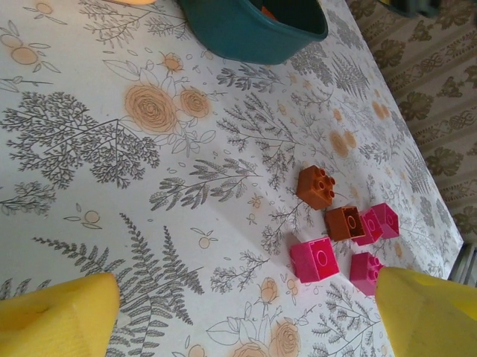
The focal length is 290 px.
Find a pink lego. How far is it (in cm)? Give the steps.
Position in the image: (314, 260)
Endpoints: (308, 242), (320, 280)
Size in pixels = √((320 − 308)² + (280 − 242)²) = 40 px
Physical size ≈ 3.0 cm
Depth = focal length × physical size ÷ size in pixels = 290 × 3.0 ÷ 40 = 21.8 cm
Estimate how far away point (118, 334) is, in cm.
14.8
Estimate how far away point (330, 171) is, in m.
0.344
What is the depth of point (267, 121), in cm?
29.9
